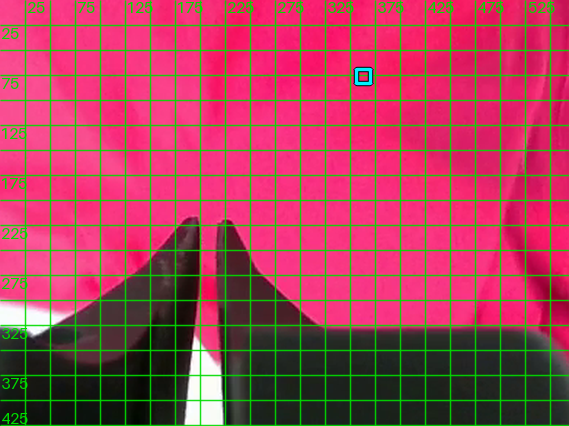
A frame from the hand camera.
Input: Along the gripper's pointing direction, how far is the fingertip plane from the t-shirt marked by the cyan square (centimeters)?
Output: 6.1cm
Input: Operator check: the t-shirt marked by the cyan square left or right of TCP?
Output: right
